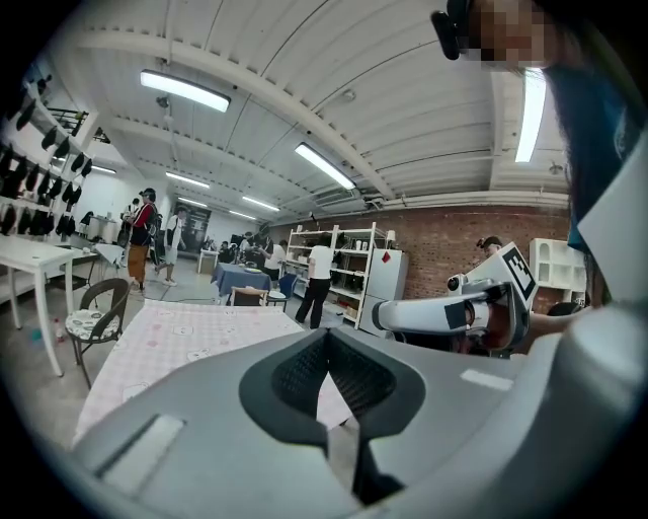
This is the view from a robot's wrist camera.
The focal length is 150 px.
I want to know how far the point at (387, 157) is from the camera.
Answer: Roughly 6.8 ft
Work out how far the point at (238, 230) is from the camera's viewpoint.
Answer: Roughly 16.8 ft
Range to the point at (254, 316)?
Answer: Roughly 2.3 ft
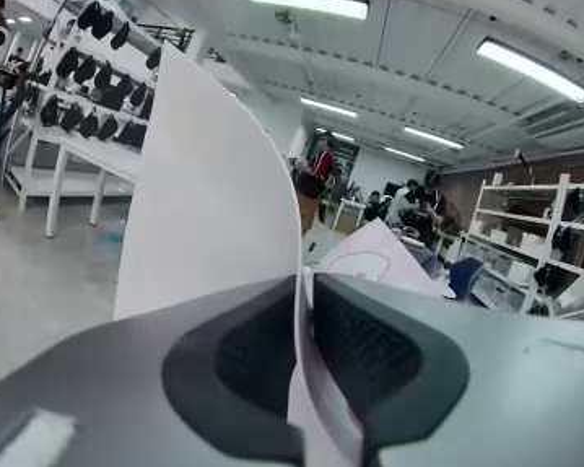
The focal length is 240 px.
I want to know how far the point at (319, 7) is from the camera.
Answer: Roughly 4.8 ft
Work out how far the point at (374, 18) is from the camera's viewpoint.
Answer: Roughly 5.8 ft
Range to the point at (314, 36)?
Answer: Roughly 8.2 ft
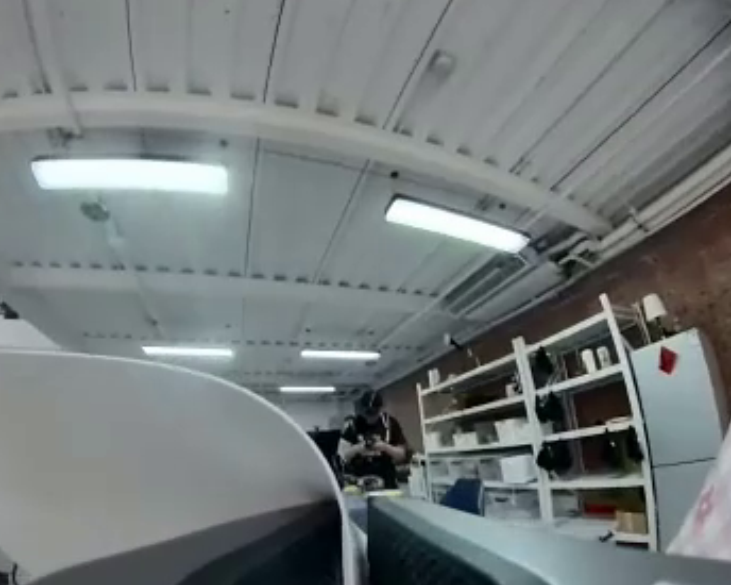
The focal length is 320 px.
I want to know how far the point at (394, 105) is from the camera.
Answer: Roughly 5.9 ft
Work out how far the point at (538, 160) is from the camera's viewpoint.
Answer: Roughly 7.2 ft
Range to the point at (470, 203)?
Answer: Roughly 8.5 ft
